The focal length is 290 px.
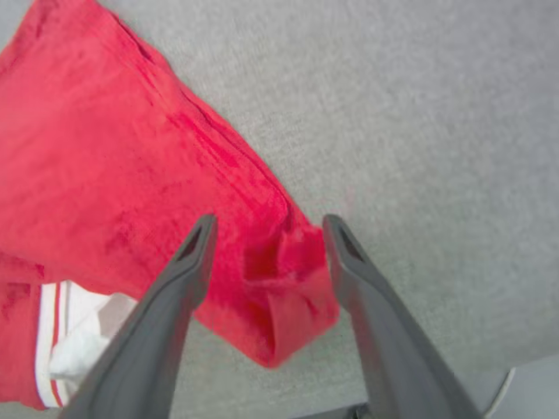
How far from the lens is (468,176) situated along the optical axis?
0.400 feet

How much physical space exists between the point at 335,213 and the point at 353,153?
0.095 ft

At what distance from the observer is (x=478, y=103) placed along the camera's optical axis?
0.408 ft

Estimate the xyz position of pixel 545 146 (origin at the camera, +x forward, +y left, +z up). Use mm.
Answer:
(117, -109, 26)

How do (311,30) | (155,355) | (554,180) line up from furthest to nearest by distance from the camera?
1. (311,30)
2. (554,180)
3. (155,355)

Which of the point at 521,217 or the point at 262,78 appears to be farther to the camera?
the point at 262,78

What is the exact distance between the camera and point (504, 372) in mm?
119

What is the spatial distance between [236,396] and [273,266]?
6.8 centimetres

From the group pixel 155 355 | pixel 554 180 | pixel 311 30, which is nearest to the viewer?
pixel 155 355

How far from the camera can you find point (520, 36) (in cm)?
12.4

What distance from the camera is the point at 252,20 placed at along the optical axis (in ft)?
0.507

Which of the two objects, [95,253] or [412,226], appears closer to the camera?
[412,226]

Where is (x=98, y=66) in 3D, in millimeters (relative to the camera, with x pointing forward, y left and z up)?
(169, 113, 89)

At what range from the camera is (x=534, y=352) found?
0.378ft

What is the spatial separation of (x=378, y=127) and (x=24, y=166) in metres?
0.213

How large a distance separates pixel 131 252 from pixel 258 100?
0.106 metres

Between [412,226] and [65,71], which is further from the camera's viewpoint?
[65,71]

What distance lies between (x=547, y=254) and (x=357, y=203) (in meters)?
0.076

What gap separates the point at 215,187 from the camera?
146mm

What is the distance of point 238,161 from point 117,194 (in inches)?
2.93

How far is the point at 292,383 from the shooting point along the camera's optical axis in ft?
0.437

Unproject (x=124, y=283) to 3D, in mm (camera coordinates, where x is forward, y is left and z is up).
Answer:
(147, 82, -39)

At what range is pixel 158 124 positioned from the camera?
0.156 metres
